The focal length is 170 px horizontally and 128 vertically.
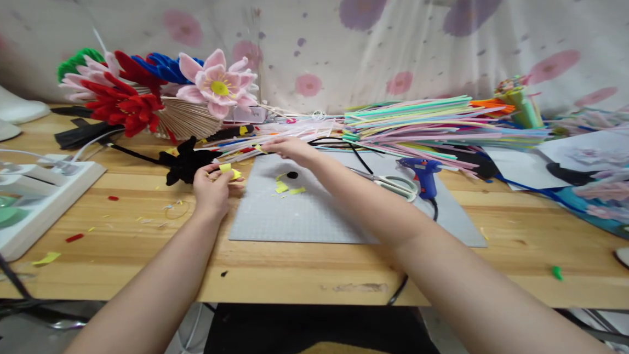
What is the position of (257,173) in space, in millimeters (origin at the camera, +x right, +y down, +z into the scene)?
(-131, -12, 385)

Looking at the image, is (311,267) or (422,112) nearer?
(311,267)

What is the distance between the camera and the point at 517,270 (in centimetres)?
31.4

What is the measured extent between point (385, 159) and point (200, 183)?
0.434 meters

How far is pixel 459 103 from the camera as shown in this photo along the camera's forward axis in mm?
452

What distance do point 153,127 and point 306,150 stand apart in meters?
0.299

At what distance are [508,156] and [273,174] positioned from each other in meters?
0.626

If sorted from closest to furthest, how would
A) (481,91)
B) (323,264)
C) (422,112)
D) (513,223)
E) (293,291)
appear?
(293,291), (323,264), (513,223), (422,112), (481,91)

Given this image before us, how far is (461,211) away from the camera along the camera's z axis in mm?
390

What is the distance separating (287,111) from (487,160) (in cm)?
59.4

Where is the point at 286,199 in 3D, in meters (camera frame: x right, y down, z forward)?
(-0.056, 0.058, 0.347)

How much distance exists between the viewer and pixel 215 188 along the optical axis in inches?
10.59

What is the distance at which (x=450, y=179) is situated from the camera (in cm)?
45.7

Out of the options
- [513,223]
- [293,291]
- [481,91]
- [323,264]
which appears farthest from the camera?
[481,91]

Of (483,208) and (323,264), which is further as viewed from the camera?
(483,208)

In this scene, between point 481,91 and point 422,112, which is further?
point 481,91

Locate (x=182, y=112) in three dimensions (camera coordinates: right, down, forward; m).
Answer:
(-0.292, -0.188, 0.354)

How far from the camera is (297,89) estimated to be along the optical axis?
19.37 inches

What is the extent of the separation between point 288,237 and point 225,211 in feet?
0.404

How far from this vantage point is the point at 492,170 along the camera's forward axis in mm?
484

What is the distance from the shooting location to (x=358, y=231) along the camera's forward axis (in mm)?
317

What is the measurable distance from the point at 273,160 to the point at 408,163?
0.314 meters

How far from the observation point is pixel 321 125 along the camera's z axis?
52.4cm
